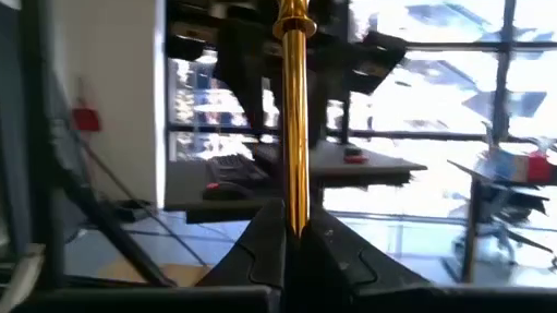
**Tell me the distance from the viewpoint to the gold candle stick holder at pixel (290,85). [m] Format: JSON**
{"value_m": 0.10}

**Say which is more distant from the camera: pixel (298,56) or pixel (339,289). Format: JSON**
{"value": "pixel (298,56)"}

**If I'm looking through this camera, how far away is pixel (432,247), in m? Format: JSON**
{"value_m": 2.96}

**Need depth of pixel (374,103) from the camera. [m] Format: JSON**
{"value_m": 3.47}

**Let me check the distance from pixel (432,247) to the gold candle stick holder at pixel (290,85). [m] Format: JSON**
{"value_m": 3.22}

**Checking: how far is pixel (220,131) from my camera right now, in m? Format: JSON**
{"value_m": 3.64}

